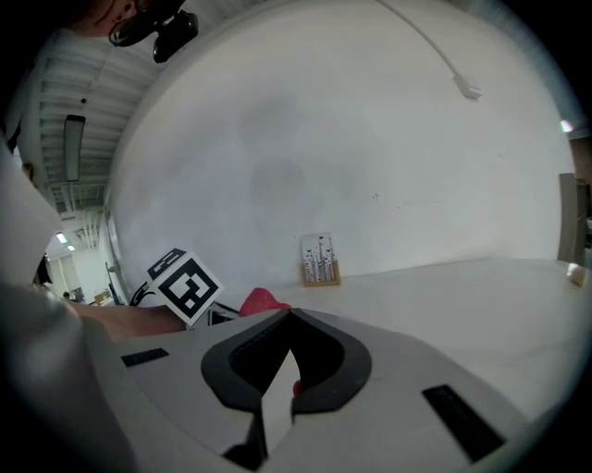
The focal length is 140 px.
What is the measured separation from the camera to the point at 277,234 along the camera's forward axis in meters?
0.43

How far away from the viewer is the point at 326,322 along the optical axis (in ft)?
0.26

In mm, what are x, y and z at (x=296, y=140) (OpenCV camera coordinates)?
(0, -282, 358)

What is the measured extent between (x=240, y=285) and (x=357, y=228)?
45.5cm

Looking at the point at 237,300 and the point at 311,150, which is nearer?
the point at 311,150

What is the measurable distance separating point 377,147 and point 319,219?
258 millimetres

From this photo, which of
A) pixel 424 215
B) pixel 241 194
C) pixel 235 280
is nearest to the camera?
pixel 424 215

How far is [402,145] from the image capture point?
284 millimetres

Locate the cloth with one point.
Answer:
(261, 300)

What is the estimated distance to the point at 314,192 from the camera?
377 millimetres

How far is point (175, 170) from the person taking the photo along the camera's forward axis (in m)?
0.48

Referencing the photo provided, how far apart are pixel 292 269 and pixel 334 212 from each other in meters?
0.21

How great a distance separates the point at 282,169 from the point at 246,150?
14.8 cm

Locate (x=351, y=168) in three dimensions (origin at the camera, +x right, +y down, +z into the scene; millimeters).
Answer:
(147, -186, 339)

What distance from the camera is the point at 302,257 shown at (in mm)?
419

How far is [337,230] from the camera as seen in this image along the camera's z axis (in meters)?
0.38

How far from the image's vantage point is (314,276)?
15.68 inches

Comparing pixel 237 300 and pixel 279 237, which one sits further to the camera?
pixel 237 300
